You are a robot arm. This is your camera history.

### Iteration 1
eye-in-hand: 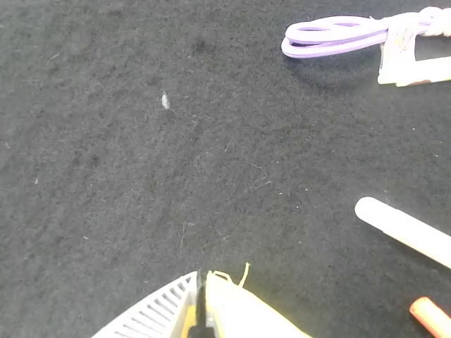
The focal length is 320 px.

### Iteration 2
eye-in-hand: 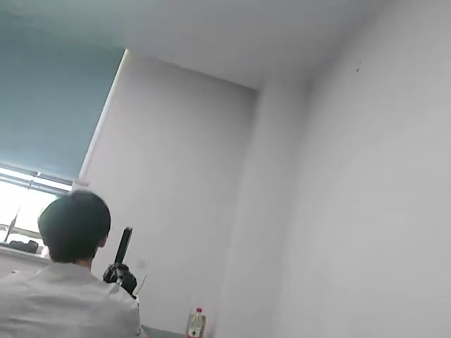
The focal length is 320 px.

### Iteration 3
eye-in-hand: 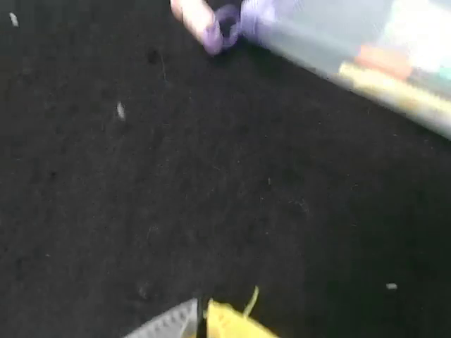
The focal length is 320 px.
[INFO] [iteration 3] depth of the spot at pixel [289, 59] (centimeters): 19
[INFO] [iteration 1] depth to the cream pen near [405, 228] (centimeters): 15
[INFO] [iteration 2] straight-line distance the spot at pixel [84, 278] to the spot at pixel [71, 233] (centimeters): 12
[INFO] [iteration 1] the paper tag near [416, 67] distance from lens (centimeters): 19
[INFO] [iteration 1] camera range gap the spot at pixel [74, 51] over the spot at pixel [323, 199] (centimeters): 4
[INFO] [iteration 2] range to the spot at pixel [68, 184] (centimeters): 221
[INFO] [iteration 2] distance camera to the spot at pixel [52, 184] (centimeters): 220
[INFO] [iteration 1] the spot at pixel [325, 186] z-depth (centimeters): 17
